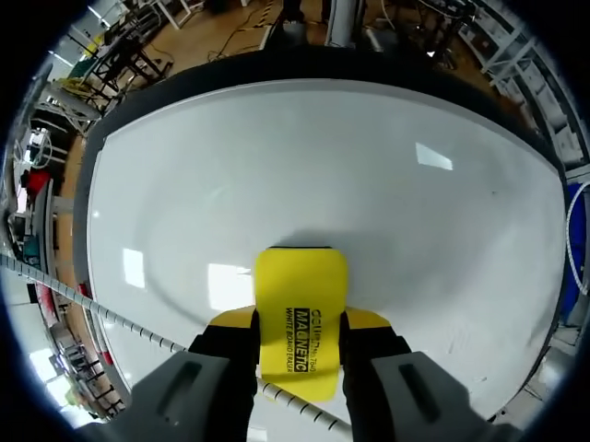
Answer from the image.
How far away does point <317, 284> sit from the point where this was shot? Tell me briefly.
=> In this image, the depth of point <317, 284> is roughly 9.3 cm.
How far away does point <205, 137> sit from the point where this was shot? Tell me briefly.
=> In this image, the depth of point <205, 137> is roughly 13.8 cm.
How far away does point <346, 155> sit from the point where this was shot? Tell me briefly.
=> In this image, the depth of point <346, 155> is roughly 12.8 cm.
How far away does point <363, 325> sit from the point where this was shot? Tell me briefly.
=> In this image, the depth of point <363, 325> is roughly 7.7 cm.
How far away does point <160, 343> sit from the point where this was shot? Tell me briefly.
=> In this image, the depth of point <160, 343> is roughly 13.3 cm.
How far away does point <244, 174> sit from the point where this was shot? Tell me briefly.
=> In this image, the depth of point <244, 174> is roughly 13.3 cm.
